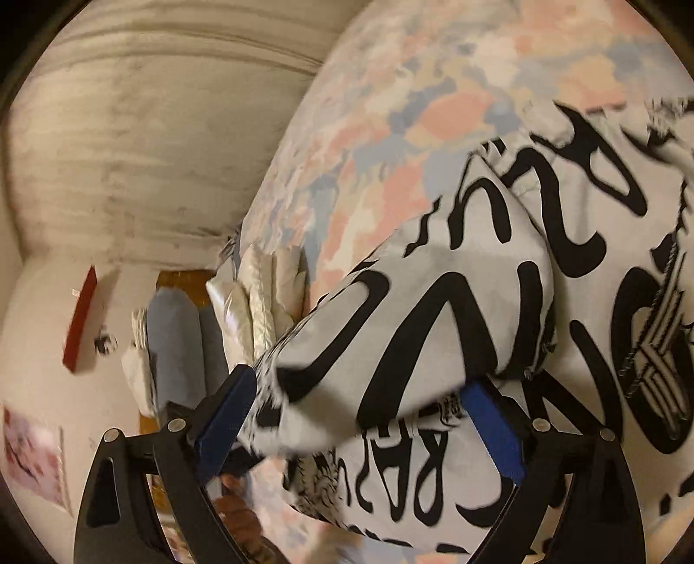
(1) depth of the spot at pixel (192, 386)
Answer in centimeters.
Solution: 108.1 cm
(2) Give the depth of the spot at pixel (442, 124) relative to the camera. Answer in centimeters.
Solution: 29.5 cm
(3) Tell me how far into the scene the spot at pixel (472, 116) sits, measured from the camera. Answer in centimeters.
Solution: 25.2 cm
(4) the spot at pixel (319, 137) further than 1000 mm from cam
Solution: no
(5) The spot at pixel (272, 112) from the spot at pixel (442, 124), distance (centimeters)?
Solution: 133.9 cm
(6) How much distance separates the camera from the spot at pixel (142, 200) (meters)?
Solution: 1.333 m
